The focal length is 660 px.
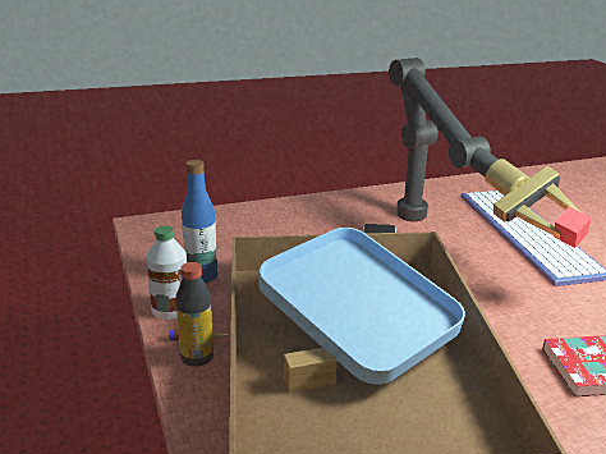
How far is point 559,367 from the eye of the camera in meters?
1.031

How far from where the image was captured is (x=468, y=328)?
3.631 ft

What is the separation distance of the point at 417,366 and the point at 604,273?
0.503m

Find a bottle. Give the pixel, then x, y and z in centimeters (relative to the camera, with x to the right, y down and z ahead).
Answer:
(200,223), at (-18.4, -0.7, 120.6)

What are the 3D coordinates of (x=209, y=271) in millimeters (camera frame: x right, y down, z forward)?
(-175, 84, 1256)

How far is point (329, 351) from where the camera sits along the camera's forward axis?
99.1 cm

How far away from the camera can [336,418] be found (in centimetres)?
93.2

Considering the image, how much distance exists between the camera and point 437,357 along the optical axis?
105.9 cm

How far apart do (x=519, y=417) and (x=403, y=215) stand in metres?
0.684

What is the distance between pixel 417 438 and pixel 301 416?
165 millimetres

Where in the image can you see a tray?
[361, 303]

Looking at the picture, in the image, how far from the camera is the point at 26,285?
2544 millimetres

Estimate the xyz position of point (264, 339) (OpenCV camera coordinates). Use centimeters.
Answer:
(-6.4, 18.6, 109.9)

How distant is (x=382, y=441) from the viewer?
892 millimetres

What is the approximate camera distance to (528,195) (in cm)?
117.1

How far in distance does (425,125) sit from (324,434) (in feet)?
2.529
